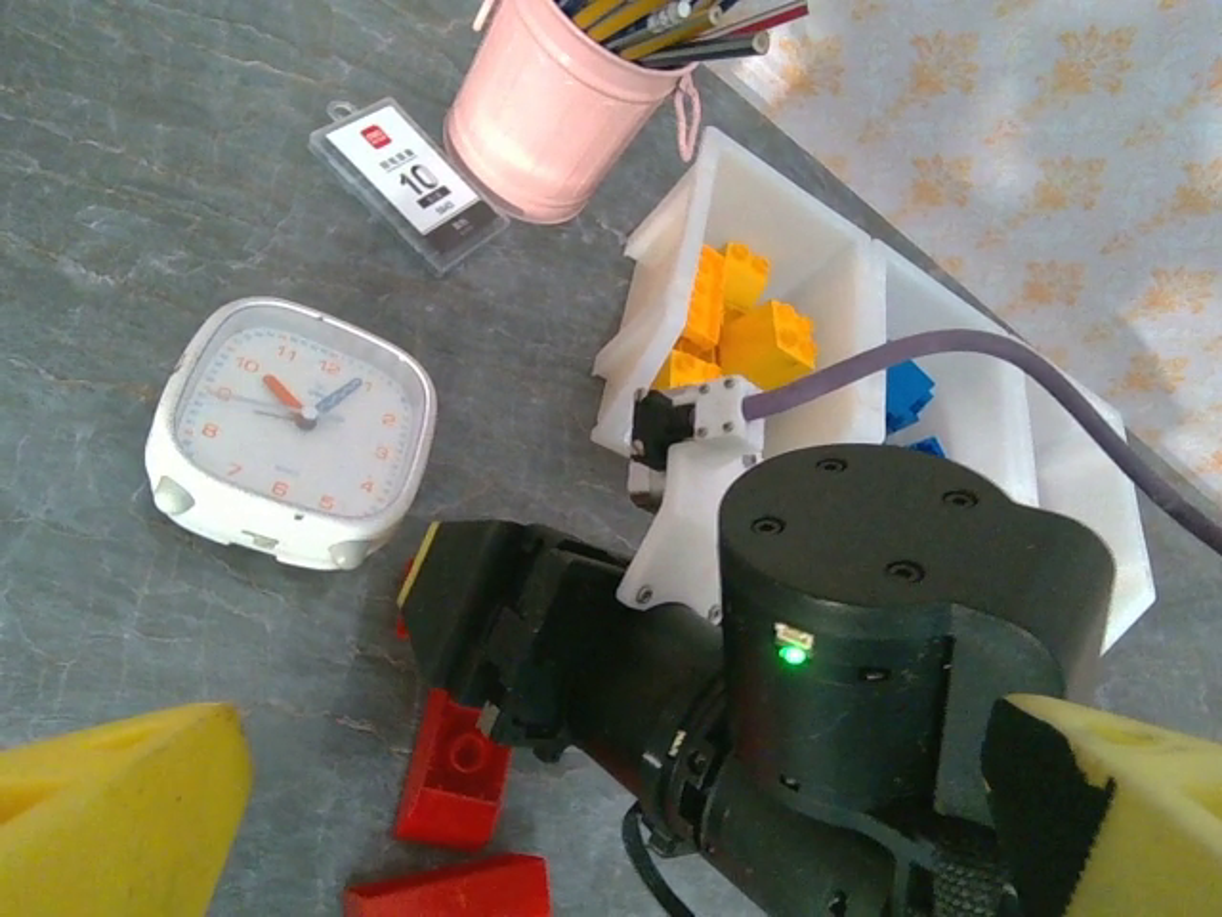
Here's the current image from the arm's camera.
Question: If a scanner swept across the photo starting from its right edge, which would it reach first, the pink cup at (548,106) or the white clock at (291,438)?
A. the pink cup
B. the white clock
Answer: A. the pink cup

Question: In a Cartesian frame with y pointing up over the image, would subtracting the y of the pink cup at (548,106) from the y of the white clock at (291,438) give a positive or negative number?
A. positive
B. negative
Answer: B. negative

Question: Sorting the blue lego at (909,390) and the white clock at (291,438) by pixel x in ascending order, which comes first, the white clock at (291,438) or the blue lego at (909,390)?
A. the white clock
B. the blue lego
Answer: A. the white clock

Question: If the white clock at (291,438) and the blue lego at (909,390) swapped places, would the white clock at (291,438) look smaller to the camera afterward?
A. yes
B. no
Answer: A. yes

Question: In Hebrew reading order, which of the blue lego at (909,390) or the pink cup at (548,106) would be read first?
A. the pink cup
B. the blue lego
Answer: B. the blue lego

